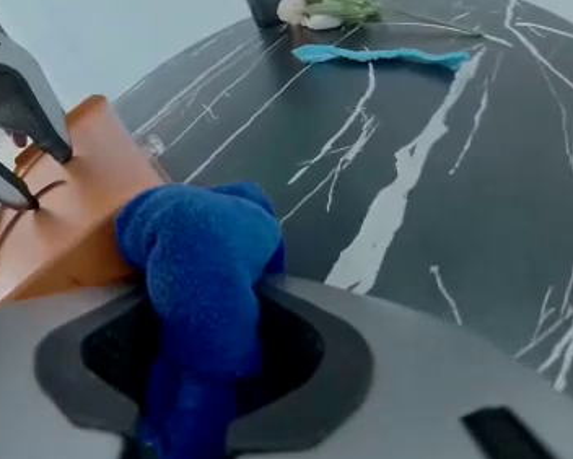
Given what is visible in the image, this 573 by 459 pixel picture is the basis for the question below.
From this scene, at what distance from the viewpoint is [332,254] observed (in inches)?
5.33

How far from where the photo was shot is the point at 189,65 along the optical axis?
0.365m

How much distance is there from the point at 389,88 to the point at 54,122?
0.271 metres

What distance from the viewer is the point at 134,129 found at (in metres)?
0.277

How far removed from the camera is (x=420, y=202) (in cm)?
13.7

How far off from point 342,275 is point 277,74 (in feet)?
0.776

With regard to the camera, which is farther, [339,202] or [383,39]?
[383,39]

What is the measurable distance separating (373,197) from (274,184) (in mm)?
64

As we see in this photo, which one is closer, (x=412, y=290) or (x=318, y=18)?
(x=412, y=290)

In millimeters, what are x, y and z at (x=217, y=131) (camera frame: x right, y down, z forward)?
(-65, -95, 219)

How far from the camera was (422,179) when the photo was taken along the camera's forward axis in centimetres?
14.2

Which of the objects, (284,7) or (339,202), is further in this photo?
(284,7)

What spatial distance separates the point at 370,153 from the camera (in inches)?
6.35

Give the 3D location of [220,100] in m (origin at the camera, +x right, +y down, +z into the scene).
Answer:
(-0.073, -0.151, 0.253)

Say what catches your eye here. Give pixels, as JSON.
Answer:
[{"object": "bunched blue cloth", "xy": [197, 262]}]

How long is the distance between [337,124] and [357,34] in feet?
0.609

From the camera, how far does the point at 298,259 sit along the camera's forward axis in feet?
0.453

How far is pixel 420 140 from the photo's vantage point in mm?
155
